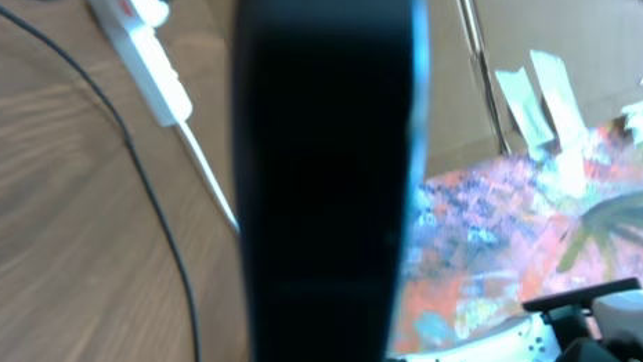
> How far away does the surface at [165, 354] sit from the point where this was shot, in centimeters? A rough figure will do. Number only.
38
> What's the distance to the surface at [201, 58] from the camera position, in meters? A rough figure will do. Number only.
0.70
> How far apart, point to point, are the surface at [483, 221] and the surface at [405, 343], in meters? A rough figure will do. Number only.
0.39
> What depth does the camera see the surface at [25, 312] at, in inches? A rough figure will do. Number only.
11
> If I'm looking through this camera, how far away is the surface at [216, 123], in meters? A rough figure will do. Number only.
0.68
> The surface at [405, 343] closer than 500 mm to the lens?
no
